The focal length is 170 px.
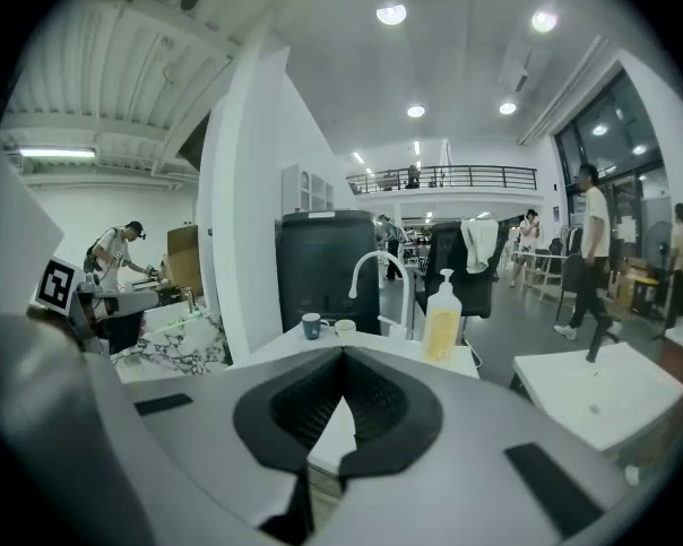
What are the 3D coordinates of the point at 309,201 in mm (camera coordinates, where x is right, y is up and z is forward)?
(-446, 974, 2211)

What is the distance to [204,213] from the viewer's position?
4.055 ft

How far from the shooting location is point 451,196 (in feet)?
15.085

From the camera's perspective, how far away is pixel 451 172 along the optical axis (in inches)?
173.37

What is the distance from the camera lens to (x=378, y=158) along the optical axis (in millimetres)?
5161

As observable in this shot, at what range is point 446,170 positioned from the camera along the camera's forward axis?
4.522m

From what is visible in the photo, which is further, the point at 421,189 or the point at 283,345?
the point at 421,189

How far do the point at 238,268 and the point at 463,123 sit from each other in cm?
686.4

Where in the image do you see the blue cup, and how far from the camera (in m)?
(312, 323), 0.654 m

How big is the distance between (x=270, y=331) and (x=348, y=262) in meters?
0.555

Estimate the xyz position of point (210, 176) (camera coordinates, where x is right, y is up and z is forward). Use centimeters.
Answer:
(-118.7, 85.2, 119.8)

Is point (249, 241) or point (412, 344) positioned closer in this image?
point (412, 344)

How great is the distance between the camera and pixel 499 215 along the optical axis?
13.922 feet

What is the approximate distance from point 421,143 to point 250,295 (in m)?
6.610

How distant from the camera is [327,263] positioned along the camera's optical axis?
0.877 metres

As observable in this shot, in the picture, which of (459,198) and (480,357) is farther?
(459,198)

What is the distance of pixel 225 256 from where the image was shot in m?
0.685

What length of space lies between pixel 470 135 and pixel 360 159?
3.945 metres
